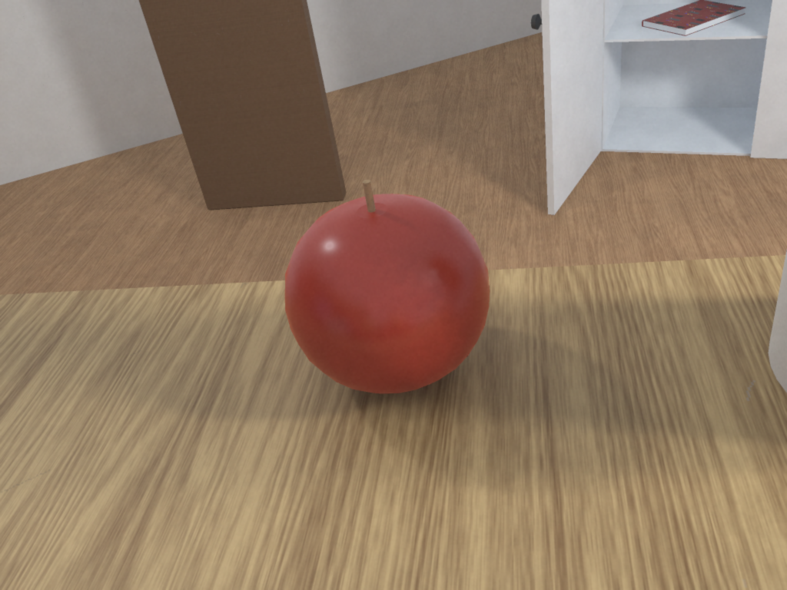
How far from the camera would you say the point at (210, 167) is?
Answer: It's roughly 171.7 cm from the lens.
Less than 40 cm from the camera: is that where the point at (197, 543) is? True or false?
Answer: true
How far is the point at (433, 354) to the point at (210, 167)?
Answer: About 158.7 cm apart.
From where this photo was taken, how far away is the point at (198, 399)?
Answer: Looks like 26.8 cm.
Is the point at (180, 62) more distant from the camera than 300 cm? True or false?
Answer: false
Depth of the point at (697, 300) minus depth of the point at (433, 354)?
Answer: 4.8 cm.
